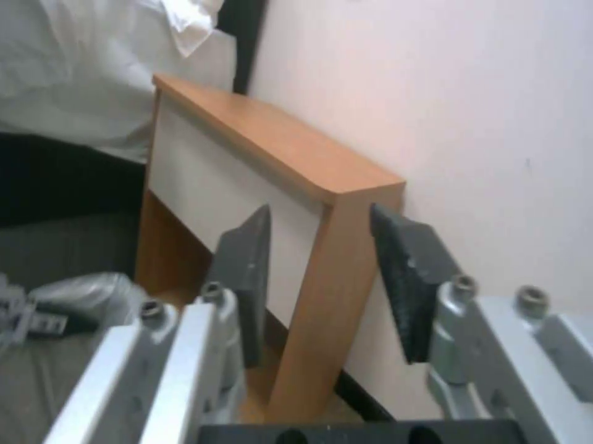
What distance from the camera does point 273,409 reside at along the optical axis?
464mm

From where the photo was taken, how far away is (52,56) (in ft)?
1.358

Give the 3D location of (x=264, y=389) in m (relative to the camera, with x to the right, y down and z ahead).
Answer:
(-0.068, 0.267, 0.627)

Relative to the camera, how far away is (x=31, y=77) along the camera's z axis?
412 mm

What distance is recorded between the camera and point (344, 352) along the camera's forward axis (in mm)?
704

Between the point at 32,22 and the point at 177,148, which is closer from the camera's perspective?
the point at 32,22

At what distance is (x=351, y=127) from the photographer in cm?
67.6

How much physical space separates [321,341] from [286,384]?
9.2cm

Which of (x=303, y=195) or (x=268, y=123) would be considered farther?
(x=268, y=123)

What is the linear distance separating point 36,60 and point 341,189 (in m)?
0.435

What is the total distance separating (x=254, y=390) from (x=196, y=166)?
363mm

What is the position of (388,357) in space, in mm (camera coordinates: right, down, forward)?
(208, 233, 676)

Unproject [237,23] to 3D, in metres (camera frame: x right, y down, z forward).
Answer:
(-0.153, -0.382, 0.769)

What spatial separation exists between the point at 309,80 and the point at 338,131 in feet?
0.413

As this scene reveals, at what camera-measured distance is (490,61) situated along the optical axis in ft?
1.669

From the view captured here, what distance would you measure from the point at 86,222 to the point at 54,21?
0.347 m

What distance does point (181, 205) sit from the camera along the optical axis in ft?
1.756

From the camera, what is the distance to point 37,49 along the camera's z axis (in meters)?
0.404

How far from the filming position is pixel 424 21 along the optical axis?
0.573 m

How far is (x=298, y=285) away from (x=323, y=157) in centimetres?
17.7
